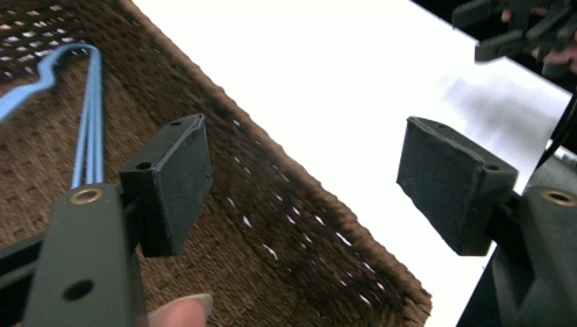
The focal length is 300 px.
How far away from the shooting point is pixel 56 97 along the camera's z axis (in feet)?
0.912

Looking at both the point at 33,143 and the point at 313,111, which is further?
the point at 313,111

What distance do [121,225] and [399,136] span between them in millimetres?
334

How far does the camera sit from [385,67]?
425mm

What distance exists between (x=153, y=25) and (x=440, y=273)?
0.299 m

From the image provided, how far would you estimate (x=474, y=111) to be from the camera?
408 mm

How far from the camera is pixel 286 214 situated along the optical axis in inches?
6.79

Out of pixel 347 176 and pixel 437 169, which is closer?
pixel 437 169

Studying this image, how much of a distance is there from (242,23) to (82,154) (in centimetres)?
27.6

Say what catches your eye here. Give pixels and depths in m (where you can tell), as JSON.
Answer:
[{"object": "hangers", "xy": [87, 128]}, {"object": "woven wall", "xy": [286, 205], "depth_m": 0.166}]

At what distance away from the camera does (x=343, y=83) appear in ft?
1.263

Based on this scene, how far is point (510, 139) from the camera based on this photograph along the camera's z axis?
0.388 metres

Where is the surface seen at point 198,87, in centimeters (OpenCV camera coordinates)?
(-5.3, -4.4, 17.3)

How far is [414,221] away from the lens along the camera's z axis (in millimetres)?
287

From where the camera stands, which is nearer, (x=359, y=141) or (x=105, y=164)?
(x=105, y=164)

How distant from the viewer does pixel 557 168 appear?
4.078 feet

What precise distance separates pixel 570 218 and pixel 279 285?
19.1cm

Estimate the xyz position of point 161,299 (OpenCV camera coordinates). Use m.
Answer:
(-0.088, 0.093, 0.202)
